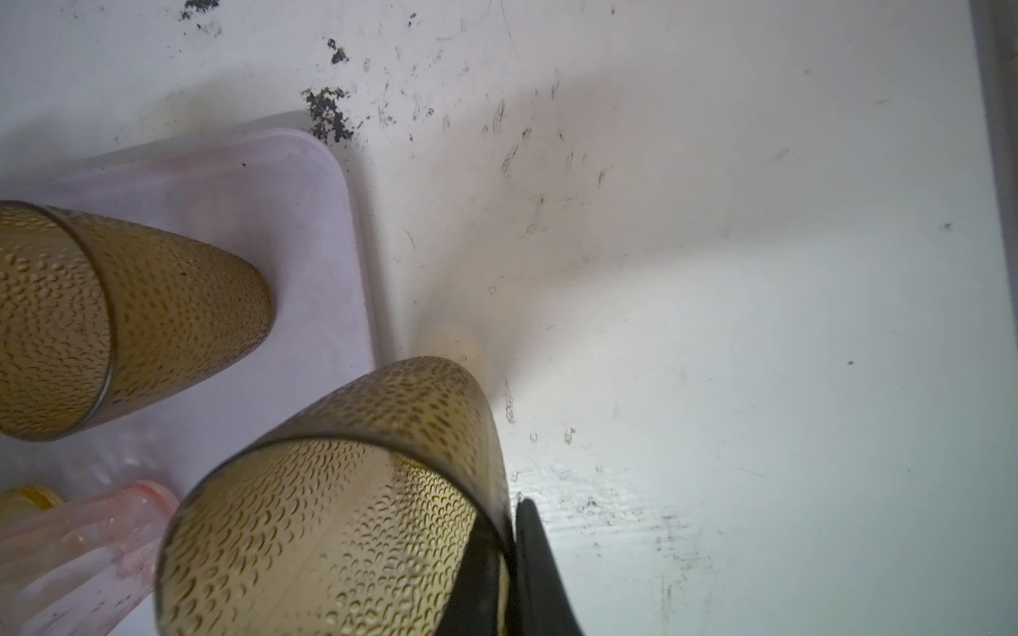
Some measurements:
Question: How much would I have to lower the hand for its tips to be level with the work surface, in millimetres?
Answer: 86

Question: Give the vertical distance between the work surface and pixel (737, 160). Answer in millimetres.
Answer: 0

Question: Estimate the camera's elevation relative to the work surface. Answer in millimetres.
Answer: 175

